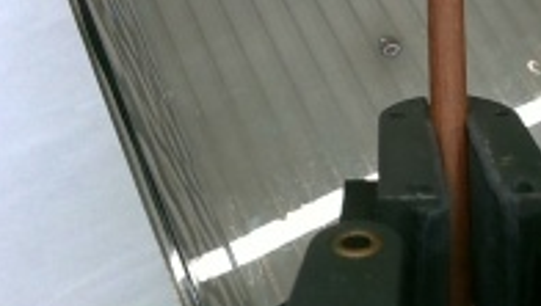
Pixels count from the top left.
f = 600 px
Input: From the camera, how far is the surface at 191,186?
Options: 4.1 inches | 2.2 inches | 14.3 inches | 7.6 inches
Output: 7.6 inches
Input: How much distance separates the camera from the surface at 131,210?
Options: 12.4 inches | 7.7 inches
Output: 7.7 inches
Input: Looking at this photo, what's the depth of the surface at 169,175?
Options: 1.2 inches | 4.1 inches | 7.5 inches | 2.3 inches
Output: 7.5 inches
